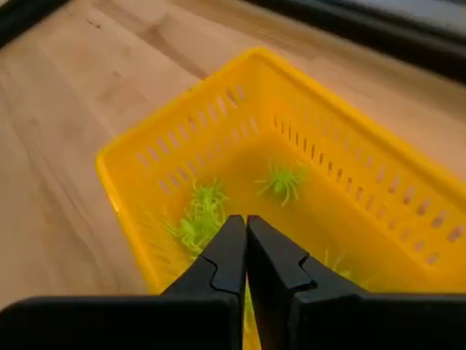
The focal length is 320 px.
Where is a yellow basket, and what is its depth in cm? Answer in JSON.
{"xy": [192, 155], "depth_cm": 19.7}
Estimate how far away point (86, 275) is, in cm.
20.1
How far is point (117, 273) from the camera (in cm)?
19.5
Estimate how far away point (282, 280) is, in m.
0.065
